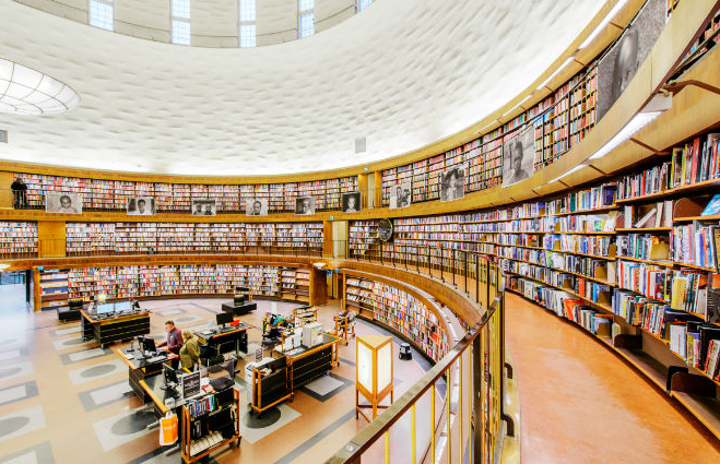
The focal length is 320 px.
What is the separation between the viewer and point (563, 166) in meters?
3.76

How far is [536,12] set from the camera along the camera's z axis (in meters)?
5.48

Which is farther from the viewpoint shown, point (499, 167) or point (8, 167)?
point (8, 167)

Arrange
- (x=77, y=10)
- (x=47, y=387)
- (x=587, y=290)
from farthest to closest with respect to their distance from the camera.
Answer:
(x=77, y=10) > (x=47, y=387) > (x=587, y=290)

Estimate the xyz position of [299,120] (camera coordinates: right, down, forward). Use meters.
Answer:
(-2.42, -4.46, 12.62)

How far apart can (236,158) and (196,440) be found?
12319mm

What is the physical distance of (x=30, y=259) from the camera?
10983 millimetres

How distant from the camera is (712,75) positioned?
5.82 ft

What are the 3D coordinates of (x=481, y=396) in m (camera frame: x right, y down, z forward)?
(0.51, 0.69, 1.35)

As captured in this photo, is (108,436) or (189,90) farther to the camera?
(189,90)

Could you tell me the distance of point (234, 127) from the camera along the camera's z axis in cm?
1317

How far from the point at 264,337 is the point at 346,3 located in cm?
1069

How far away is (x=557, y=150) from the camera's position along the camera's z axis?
530 centimetres

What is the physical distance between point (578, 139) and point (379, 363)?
14.9ft

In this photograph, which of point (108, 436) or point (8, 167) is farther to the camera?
point (8, 167)

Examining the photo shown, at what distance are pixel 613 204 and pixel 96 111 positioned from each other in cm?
1523

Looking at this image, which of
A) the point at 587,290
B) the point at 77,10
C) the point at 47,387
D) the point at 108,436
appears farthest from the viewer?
the point at 77,10

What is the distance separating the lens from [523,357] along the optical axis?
3.12 meters

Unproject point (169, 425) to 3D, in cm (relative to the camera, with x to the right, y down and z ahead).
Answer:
(-267, 271, 441)

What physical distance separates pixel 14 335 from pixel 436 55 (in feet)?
46.1

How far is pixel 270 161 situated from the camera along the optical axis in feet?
47.8

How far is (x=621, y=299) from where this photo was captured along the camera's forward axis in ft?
10.8

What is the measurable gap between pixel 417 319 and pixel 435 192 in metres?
3.76
